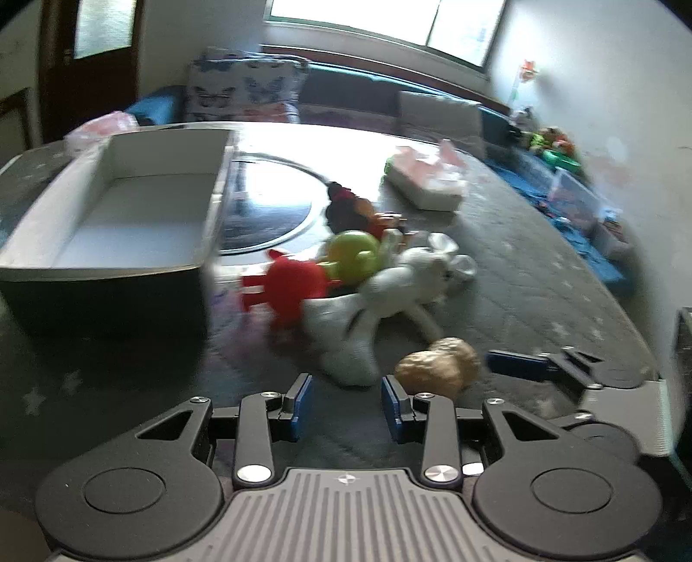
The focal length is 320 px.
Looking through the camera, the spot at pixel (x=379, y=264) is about 10.0 inches away.
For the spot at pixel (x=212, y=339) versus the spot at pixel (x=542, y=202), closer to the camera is the spot at pixel (x=212, y=339).
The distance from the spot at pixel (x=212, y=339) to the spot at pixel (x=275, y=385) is 2.3 inches.
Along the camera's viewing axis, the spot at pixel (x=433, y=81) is 78.1 inches out.
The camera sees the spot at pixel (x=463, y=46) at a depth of 83.5 inches.
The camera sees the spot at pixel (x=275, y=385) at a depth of 8.0 inches.
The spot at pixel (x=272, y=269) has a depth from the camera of 8.6 inches.
